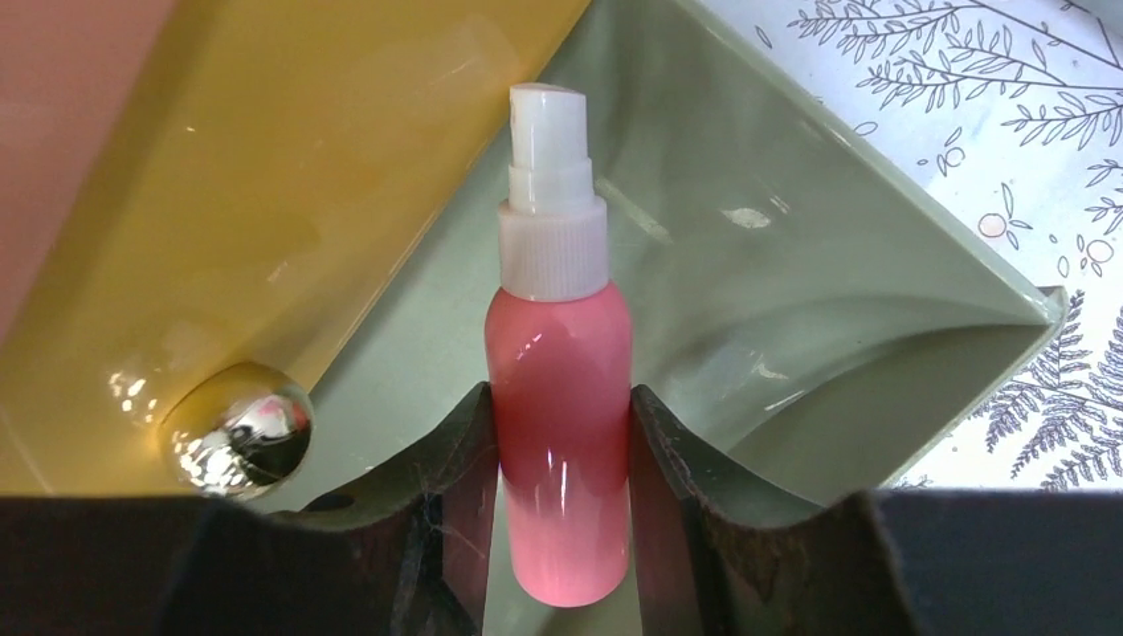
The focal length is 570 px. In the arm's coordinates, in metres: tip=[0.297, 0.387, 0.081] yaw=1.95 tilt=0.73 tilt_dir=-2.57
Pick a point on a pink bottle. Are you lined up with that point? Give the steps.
Pink bottle: pixel (556, 333)
Where the gripper would land if it went straight down: (563, 394)
Gap right in the picture ≈ 0.005 m
Gap up in the picture ≈ 0.023 m
Picture right, in the arm's axes = (cos(yaw), sin(yaw)) = (cos(1.95), sin(1.95)) = (-0.370, 0.929)
Picture up, in the arm's axes = (-sin(yaw), cos(yaw)) = (-0.929, -0.370)
Move = gap right × picture right + gap up × picture up = 0.005 × (-0.370, 0.929) + 0.023 × (-0.929, -0.370) = (-0.023, -0.004) m
Goal = tip + move = (0.297, 0.387) + (-0.023, -0.004) = (0.274, 0.383) m
Length of the move = √((-0.023)² + (-0.004)²) = 0.023 m
Lined up (within 0.02 m)? 0.023 ≥ 0.02, so no
